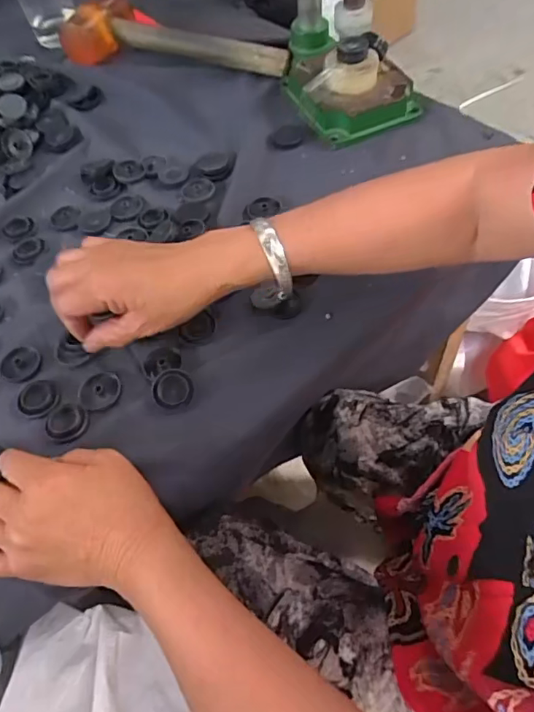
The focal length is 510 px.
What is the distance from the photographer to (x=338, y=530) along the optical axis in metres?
0.796

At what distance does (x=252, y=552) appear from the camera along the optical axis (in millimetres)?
372

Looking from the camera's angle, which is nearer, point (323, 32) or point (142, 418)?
point (142, 418)

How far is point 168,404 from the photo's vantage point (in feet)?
1.298

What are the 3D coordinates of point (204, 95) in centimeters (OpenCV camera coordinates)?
(-7.5, -31.4, 63.3)

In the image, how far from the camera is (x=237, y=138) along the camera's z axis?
1.913 feet

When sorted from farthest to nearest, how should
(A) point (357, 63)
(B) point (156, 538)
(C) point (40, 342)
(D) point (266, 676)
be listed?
(A) point (357, 63), (C) point (40, 342), (B) point (156, 538), (D) point (266, 676)

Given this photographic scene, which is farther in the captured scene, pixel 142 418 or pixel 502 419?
pixel 142 418

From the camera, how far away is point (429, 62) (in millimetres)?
1478

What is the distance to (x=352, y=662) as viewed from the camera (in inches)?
13.91

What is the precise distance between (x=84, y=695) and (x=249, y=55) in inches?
26.48

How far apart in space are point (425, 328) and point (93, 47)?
55.5 centimetres

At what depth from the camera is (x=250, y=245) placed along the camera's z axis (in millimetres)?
373

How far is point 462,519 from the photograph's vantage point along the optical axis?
14.60 inches

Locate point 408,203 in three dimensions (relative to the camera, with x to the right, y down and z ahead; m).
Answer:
(0.101, -0.108, 0.368)

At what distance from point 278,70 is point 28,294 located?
41.0 cm

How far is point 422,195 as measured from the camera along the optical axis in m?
0.369

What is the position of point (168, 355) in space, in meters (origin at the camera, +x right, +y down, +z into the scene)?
(-0.082, 0.000, 0.428)

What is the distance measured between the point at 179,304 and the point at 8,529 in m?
0.182

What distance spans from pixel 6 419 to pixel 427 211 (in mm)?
354

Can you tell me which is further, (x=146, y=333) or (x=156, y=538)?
(x=146, y=333)

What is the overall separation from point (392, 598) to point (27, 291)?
1.368 feet

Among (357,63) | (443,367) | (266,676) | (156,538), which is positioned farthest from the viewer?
(443,367)
